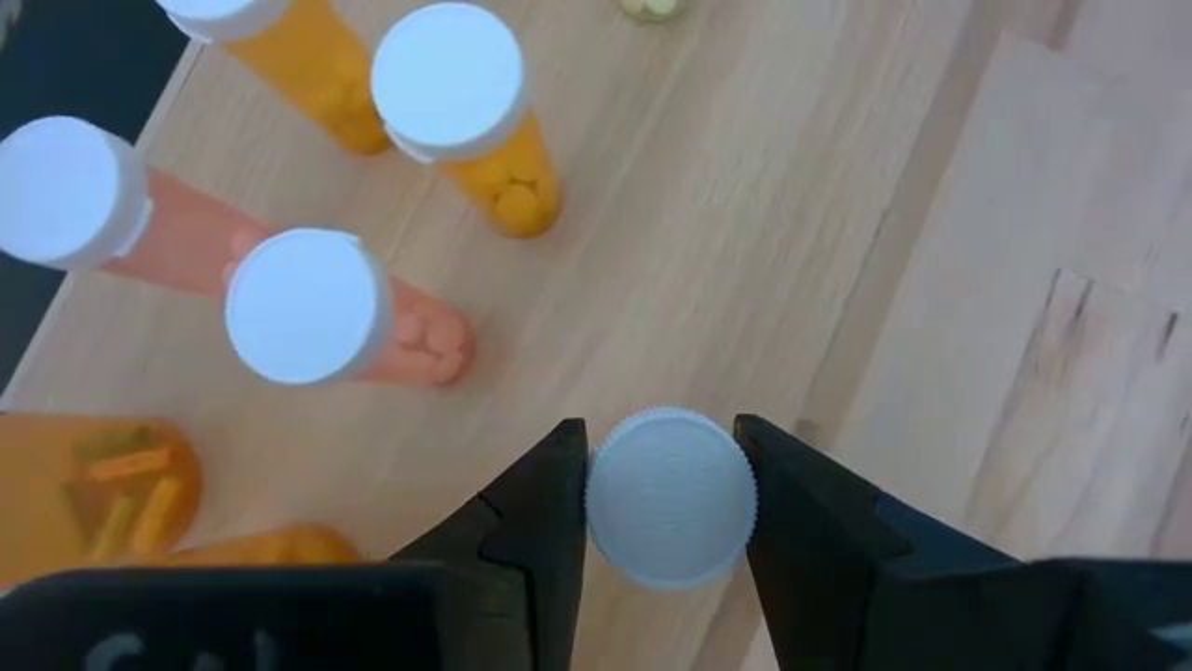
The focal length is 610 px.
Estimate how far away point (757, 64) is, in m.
0.162
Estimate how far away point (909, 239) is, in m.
0.199
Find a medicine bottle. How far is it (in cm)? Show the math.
Location: (671, 498)
Edge pixels: (671, 407), (671, 588)
Apparent size = 588 - 407 = 181 px
True size ≈ 2.7 cm
Distance from the camera = focal length × true size / apparent size = 610 × 2.7 / 181 = 9.1 cm
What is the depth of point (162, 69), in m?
0.193
